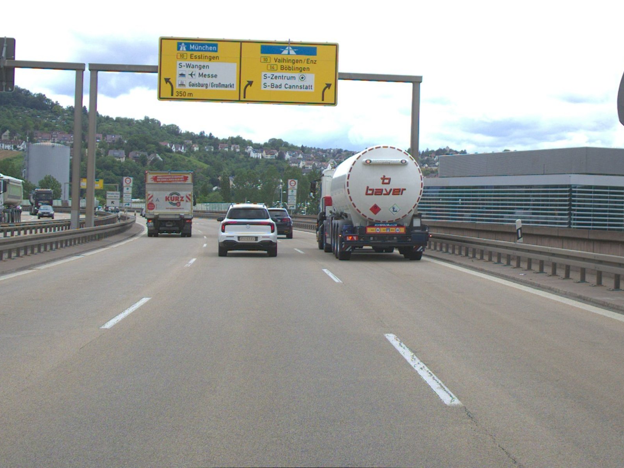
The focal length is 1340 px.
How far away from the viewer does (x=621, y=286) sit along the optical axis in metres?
25.7

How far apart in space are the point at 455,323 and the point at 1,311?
6.62 metres

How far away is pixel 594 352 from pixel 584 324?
354 cm

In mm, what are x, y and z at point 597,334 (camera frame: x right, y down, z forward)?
(3573, 1251, 16795)

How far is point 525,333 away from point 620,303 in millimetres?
4965

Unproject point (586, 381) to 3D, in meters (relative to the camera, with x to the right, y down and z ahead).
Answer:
(2.50, 1.33, 12.19)

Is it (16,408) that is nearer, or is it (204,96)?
(16,408)

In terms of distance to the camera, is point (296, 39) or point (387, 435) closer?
point (387, 435)

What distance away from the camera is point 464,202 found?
125 ft

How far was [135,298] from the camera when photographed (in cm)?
2271

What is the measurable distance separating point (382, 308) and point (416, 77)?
1584 inches

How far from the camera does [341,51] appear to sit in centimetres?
5976

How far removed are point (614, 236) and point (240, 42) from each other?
33.3 metres

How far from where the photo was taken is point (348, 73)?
59781mm

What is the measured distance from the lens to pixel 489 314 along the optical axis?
64.9 feet

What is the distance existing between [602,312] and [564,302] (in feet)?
6.84

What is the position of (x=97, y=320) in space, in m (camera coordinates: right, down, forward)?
(-2.94, 1.18, 18.27)

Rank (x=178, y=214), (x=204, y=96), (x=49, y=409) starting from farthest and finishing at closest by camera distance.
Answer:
(x=178, y=214), (x=204, y=96), (x=49, y=409)

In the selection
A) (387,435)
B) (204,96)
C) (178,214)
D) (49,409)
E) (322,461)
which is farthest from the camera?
(178,214)

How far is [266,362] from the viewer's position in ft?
44.4

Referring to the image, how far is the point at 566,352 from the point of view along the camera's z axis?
48.1 feet

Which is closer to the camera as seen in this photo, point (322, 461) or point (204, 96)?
point (322, 461)

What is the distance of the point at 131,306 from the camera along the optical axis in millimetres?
20711
